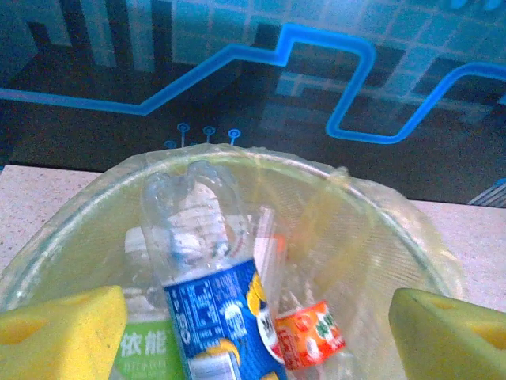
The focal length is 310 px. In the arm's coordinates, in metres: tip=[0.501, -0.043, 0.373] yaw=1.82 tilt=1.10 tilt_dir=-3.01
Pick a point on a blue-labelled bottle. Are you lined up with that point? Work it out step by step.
Blue-labelled bottle: at (213, 305)
Where the gripper would land if lowered vertically: (223, 342)
Error right in the picture ≈ -0.006 m
Error up in the picture ≈ 0.016 m
Picture right, in the arm's axes = (cos(yaw), sin(yaw)) = (cos(1.82), sin(1.82)) = (-0.247, 0.969)
Picture up, in the arm's axes = (-sin(yaw), cos(yaw)) = (-0.969, -0.247)
Move = error right × picture right + error up × picture up = -0.006 × (-0.247, 0.969) + 0.016 × (-0.969, -0.247) = (-0.014, -0.010) m
Goal = tip + move = (0.501, -0.043) + (-0.014, -0.010) = (0.487, -0.053) m
Length of the move = √((-0.014)² + (-0.010)²) = 0.017 m
Lined up (within 0.02 m)? 0.017 < 0.02, so yes
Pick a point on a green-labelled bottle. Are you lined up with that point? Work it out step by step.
Green-labelled bottle: at (146, 347)
Where the gripper would land if lowered vertically: (223, 342)
Error right in the picture ≈ -0.040 m
Error up in the picture ≈ 0.002 m
Picture right, in the arm's axes = (cos(yaw), sin(yaw)) = (cos(1.82), sin(1.82)) = (-0.247, 0.969)
Picture up, in the arm's axes = (-sin(yaw), cos(yaw)) = (-0.969, -0.247)
Move = error right × picture right + error up × picture up = -0.040 × (-0.247, 0.969) + 0.002 × (-0.969, -0.247) = (0.008, -0.039) m
Goal = tip + move = (0.501, -0.043) + (0.008, -0.039) = (0.509, -0.082) m
Length of the move = √(0.008² + (-0.039)²) = 0.040 m
Lined up (within 0.02 m)? 0.040 ≥ 0.02, so no
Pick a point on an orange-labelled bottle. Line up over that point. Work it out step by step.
Orange-labelled bottle: at (310, 336)
Where the gripper would land if lowered vertically: (223, 342)
Error right in the picture ≈ 0.084 m
Error up in the picture ≈ 0.021 m
Picture right, in the arm's axes = (cos(yaw), sin(yaw)) = (cos(1.82), sin(1.82)) = (-0.247, 0.969)
Picture up, in the arm's axes = (-sin(yaw), cos(yaw)) = (-0.969, -0.247)
Move = error right × picture right + error up × picture up = 0.084 × (-0.247, 0.969) + 0.021 × (-0.969, -0.247) = (-0.041, 0.076) m
Goal = tip + move = (0.501, -0.043) + (-0.041, 0.076) = (0.460, 0.033) m
Length of the move = √((-0.041)² + 0.076²) = 0.086 m
Lined up before moving (within 0.02 m)? 0.086 ≥ 0.02, so no
